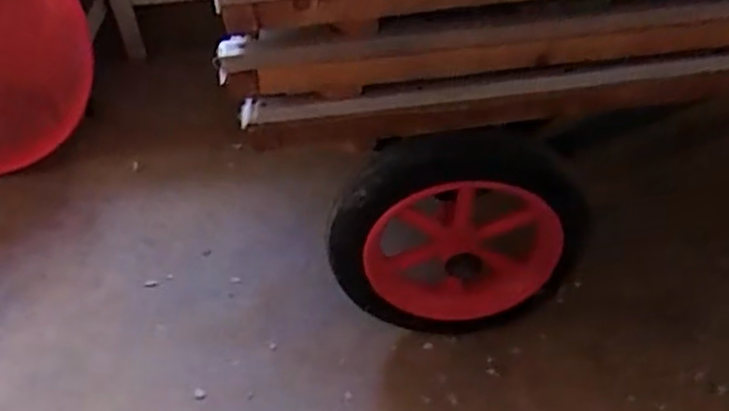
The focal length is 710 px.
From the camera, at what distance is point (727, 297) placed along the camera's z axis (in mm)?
860

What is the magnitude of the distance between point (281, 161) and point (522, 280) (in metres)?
0.435

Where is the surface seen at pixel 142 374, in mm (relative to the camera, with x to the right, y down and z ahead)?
(-269, 205, 863)

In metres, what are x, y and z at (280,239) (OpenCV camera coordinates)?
(-0.118, 0.047, 0.997)

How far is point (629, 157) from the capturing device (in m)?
1.023

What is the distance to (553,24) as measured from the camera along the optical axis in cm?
52.9

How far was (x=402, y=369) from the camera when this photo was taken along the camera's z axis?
0.836 m

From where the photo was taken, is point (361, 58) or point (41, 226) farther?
point (41, 226)

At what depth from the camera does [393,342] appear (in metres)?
0.858

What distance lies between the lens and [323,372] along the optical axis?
837 mm

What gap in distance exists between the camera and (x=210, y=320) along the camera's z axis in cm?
92.0

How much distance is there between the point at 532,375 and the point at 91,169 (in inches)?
29.78

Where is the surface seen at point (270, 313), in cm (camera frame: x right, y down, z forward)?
(-12.0, 13.8, 91.2)

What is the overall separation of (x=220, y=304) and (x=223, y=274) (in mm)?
48

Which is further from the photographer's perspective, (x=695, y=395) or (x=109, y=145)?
(x=109, y=145)

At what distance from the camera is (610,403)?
2.574 ft

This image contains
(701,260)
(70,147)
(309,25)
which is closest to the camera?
(309,25)

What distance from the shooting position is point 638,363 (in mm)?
818

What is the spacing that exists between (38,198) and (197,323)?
0.379 meters

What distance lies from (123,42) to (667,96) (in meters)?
1.088

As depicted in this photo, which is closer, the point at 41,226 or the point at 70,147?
the point at 41,226

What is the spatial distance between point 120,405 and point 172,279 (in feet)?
0.641

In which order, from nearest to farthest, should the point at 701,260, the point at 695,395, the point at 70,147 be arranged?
the point at 695,395 < the point at 701,260 < the point at 70,147
